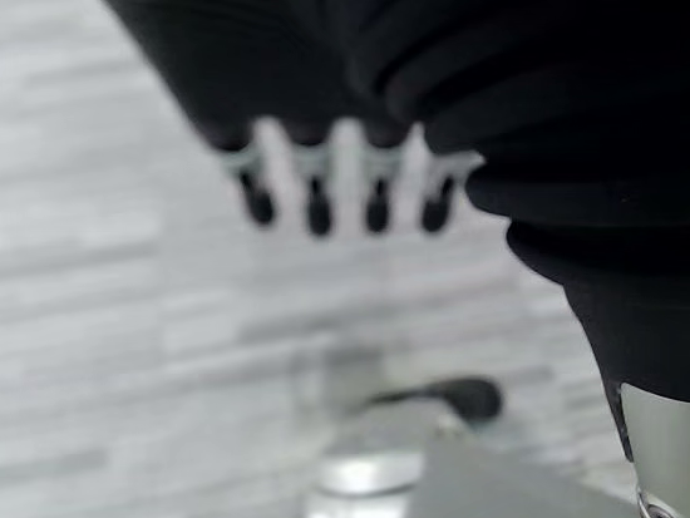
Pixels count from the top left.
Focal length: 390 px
What is the depth value of the point at (245, 509)? Tell me briefly.
18.5 inches, roughly.
If I'm looking through this camera, how far away is the point at (117, 315)? Tell me briefly.
Somewhere near 21.7 inches.
Judging by depth only, is the point at (305, 483) nearer to the viewer than the point at (686, 336)? True or false?
false
Is the point at (118, 126) at less than 20 inches from the camera? True or false?
false
How much further from the camera does the point at (265, 422) appear to be than the point at (616, 317)? Tell me briefly.
Close to 16.7 inches.
